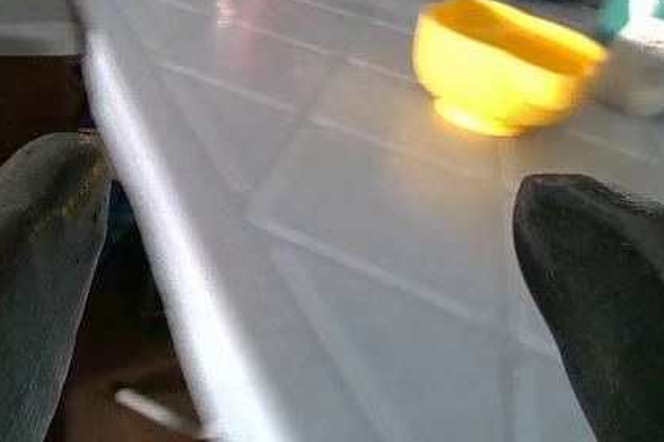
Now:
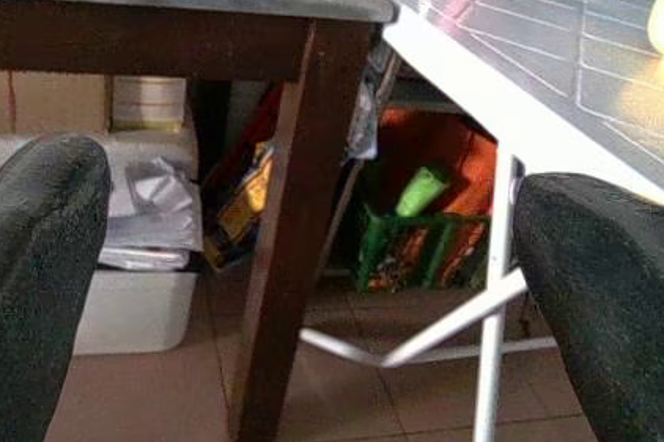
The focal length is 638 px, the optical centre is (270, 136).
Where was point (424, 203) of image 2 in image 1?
hidden
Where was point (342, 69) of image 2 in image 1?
[30, 120]
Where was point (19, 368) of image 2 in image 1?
on the gripper
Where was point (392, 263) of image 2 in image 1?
hidden
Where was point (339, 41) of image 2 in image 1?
[16, 82]
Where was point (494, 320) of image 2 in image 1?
hidden
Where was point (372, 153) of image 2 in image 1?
hidden
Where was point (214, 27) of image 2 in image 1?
out of view
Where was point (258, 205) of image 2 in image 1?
hidden
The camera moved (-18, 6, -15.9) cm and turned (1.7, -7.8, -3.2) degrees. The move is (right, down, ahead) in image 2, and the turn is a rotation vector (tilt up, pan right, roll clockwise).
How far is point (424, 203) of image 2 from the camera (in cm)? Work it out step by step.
Same point in image 1: hidden, so can't triangulate
Depth ≈ 112.8 cm
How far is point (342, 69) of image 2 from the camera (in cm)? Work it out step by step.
Same point in image 1: (30, 120)
Lens distortion: small
Corrected for the turn = (30, 120) rotated by (-1.7, 7.8, 3.2) degrees = (126, 129)
Disparity in x = 126 - 342 = -216 px
Pixels from centre = 126 - 270 = -144 px
Depth = (focal length × move right - pixels from centre × move ahead) / disparity = (638 × (-18) - (-144) × (-15.9)) / (-216) = (-11484 - 2289.6) / (-216) = -13773.6 / (-216) = 63.8 cm
